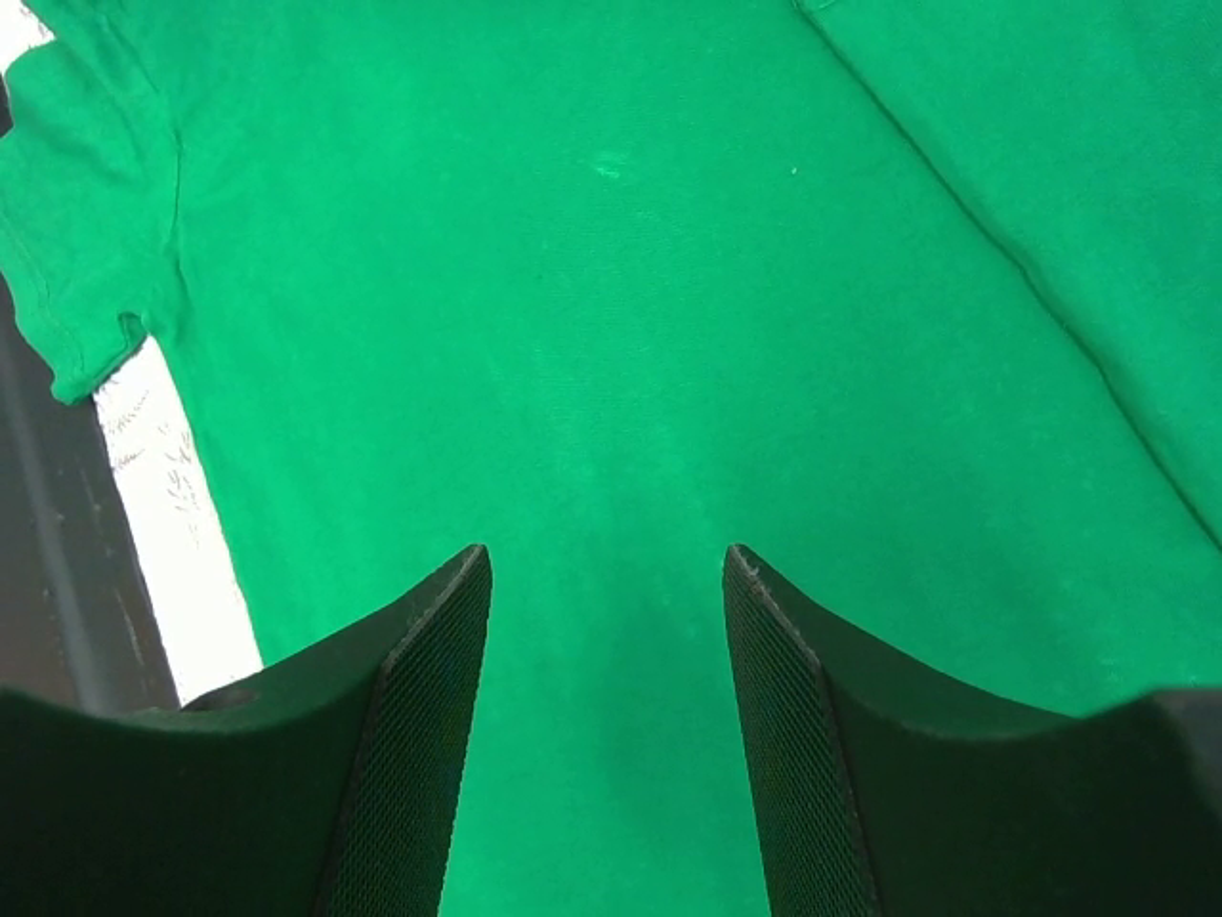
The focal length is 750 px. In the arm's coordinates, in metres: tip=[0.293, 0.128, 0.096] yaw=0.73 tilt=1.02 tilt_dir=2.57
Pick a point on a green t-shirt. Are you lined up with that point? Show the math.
Green t-shirt: at (608, 291)
Going straight down, the gripper lands at: (715, 554)
Error right in the image ≈ -0.034 m
Error up in the image ≈ 0.084 m
Image right, in the arm's axes = (cos(yaw), sin(yaw)) = (cos(0.73), sin(0.73)) = (0.745, 0.667)
Image up, in the arm's axes = (-sin(yaw), cos(yaw)) = (-0.667, 0.745)
Move = error right * image right + error up * image up = -0.034 * (0.745, 0.667) + 0.084 * (-0.667, 0.745) = (-0.081, 0.040) m
New position = tip + move = (0.293, 0.128) + (-0.081, 0.040) = (0.212, 0.168) m
Length of the move = sqrt((-0.081)^2 + 0.040^2) = 0.090 m
Lined up (within 0.02 m)? 0.090 >= 0.02, so no
